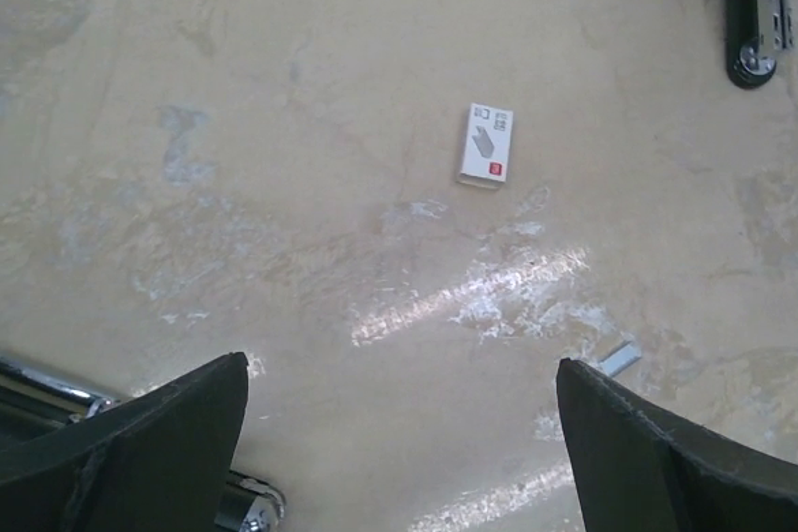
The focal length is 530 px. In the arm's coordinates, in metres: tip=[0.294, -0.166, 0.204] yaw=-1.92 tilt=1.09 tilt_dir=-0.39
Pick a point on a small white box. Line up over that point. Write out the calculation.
Small white box: at (487, 134)
Where the gripper would land: (386, 395)
Offset right in the image: about 0.064 m
Offset up in the image: about 0.171 m
Image right, in the arm's axes = (cos(yaw), sin(yaw)) = (cos(-1.92), sin(-1.92)) = (-0.342, -0.940)
Image up, in the arm's axes = (-sin(yaw), cos(yaw)) = (0.940, -0.342)
Move = offset right * image right + offset up * image up = 0.064 * (-0.342, -0.940) + 0.171 * (0.940, -0.342) = (0.139, -0.119) m
Goal = tip + move = (0.294, -0.166) + (0.139, -0.119) = (0.433, -0.285) m
Distance to move = sqrt(0.139^2 + (-0.119)^2) = 0.183 m
Lined up before moving (within 0.02 m)? 0.183 >= 0.02, so no
